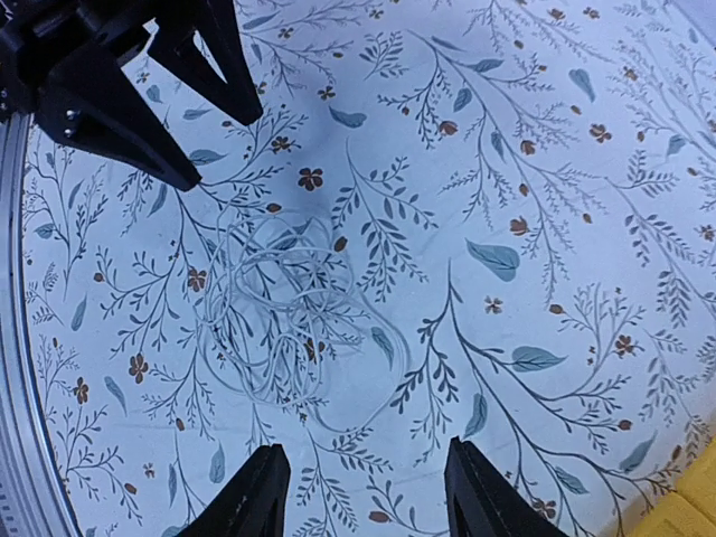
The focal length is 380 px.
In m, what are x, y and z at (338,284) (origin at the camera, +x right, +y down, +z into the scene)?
(-0.012, 0.011, 0.214)

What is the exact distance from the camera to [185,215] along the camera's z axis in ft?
0.78

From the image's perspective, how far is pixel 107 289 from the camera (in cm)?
23.4

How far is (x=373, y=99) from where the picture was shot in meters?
0.24

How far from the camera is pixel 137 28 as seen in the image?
14.2cm

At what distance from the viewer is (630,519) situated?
0.15 meters

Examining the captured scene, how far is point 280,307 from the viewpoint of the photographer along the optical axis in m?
0.21

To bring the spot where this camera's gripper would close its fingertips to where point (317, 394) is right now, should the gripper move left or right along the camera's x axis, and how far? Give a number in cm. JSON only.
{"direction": "left", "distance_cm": 2.5}

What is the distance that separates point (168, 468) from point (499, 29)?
1.291ft

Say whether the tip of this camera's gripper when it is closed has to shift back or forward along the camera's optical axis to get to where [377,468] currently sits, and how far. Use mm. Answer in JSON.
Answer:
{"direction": "forward", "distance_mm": 93}

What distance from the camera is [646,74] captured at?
22.4cm

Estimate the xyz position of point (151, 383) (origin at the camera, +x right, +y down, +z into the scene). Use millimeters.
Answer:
(-134, 76, 213)

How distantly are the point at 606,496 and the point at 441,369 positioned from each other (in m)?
0.13

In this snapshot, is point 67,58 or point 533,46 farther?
point 533,46

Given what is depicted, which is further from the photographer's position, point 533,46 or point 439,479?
point 533,46

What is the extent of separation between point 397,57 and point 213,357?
0.784ft

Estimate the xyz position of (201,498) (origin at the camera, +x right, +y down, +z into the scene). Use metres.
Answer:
(-0.097, 0.144, 0.192)

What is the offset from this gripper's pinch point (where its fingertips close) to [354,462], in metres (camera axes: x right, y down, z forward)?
(-0.004, 0.055, 0.096)

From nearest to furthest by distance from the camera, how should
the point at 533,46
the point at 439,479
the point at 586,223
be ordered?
1. the point at 439,479
2. the point at 586,223
3. the point at 533,46

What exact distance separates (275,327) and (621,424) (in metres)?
0.21

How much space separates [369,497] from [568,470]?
11.4cm

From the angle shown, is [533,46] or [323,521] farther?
[533,46]

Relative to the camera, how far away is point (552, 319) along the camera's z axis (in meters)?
0.19

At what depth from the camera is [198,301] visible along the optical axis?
222 millimetres

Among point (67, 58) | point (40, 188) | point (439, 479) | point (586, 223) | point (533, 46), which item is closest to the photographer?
point (67, 58)

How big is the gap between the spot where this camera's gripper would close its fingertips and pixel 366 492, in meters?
0.12

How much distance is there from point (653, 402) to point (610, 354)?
46 millimetres
